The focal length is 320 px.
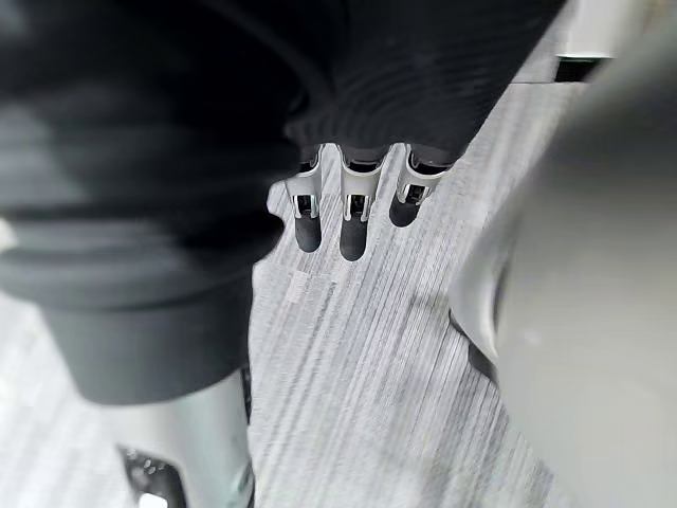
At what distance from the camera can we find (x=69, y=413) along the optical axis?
0.913 metres

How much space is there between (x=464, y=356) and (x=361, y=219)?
45.5 cm

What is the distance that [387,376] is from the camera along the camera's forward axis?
22.52 inches

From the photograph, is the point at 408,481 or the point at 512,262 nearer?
the point at 512,262

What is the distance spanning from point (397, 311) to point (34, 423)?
1185mm

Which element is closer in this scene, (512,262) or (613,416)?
(613,416)

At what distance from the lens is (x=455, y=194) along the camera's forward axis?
60.7cm

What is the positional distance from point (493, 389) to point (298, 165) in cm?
55.5

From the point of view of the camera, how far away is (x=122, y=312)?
5.1cm

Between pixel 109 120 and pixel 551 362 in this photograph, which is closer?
pixel 109 120

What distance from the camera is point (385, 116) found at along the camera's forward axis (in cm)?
7.1

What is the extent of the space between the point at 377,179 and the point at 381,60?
8.6 centimetres

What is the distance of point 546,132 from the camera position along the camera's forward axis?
568 mm

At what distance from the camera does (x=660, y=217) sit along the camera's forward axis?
8.2cm

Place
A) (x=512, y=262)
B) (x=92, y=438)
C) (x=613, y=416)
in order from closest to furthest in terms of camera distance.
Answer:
(x=613, y=416)
(x=512, y=262)
(x=92, y=438)

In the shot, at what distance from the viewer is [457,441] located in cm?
50.2

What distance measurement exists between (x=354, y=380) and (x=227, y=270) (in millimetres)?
582

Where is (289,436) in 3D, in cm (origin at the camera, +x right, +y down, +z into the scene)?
(-7.8, 33.0, 61.6)

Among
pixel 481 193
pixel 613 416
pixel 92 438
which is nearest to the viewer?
pixel 613 416

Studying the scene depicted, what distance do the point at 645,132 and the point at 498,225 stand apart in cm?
6.0

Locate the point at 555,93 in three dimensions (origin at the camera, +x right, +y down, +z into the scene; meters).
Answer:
(0.411, -0.312, 0.579)

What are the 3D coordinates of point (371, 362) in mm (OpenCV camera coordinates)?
(78, 179, 590)

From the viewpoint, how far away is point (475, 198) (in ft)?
1.932
